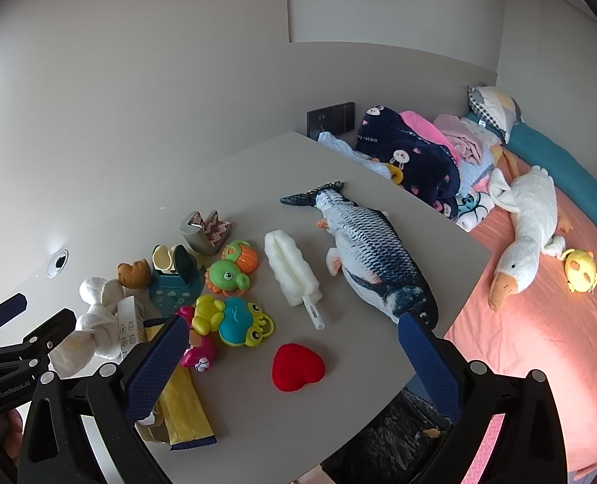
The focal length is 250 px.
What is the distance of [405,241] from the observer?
327 mm

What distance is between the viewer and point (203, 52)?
32.0cm

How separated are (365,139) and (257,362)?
59.1 cm

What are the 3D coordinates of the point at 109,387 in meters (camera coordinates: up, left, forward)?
(-0.045, 0.058, 0.051)

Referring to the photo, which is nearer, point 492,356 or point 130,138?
point 130,138

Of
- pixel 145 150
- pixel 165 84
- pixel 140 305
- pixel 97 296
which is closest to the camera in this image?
pixel 97 296

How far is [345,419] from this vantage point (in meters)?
0.187

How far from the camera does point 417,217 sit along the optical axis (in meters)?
0.357

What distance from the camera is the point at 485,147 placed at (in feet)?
2.608

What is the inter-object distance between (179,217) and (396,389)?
373mm

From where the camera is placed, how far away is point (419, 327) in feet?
0.292

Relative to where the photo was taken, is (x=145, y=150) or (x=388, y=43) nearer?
(x=145, y=150)

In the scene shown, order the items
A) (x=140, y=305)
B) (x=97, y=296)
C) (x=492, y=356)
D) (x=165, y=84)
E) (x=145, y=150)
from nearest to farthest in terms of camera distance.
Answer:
1. (x=97, y=296)
2. (x=140, y=305)
3. (x=165, y=84)
4. (x=145, y=150)
5. (x=492, y=356)

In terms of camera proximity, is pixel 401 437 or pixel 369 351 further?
pixel 401 437

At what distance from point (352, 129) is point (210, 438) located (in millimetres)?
759

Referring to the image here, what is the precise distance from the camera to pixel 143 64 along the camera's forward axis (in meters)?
0.269

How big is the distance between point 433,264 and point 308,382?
218 millimetres

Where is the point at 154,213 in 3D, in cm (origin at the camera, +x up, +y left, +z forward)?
(4.8, 24.2, 37.7)

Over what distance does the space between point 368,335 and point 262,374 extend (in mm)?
114

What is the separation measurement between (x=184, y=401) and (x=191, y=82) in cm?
46.3

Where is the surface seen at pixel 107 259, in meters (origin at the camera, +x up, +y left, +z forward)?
(-0.027, 0.297, 0.311)

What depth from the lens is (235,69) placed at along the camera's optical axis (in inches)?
14.94

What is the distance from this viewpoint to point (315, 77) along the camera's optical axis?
49.9 centimetres
